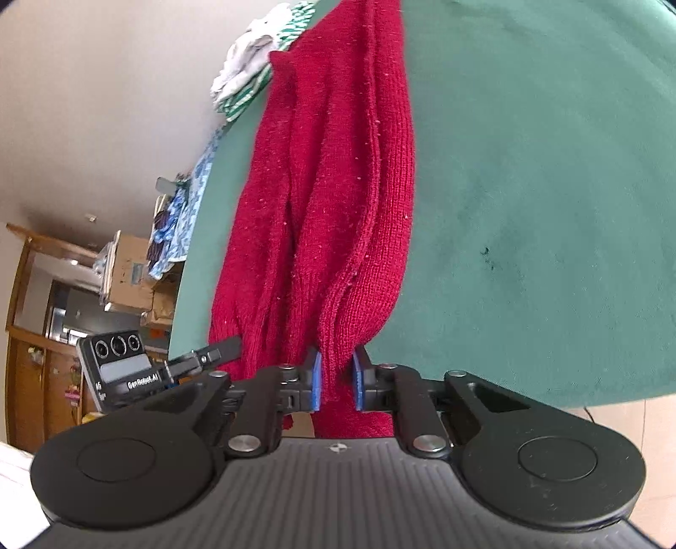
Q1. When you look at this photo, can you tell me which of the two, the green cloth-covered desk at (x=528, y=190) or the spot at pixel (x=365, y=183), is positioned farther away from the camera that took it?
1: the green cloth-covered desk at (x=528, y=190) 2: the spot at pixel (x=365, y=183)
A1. 2

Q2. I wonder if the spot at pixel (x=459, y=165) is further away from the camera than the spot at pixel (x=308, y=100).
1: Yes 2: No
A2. 2

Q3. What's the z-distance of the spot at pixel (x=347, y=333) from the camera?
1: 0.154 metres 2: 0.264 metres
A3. 1

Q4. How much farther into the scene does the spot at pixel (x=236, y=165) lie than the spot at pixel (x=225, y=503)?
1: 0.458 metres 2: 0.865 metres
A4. 1

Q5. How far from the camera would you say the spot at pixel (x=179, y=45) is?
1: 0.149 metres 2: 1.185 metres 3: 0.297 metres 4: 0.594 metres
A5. 4

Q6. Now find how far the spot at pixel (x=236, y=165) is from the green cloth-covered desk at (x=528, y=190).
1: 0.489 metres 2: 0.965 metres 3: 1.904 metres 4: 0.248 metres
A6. 1

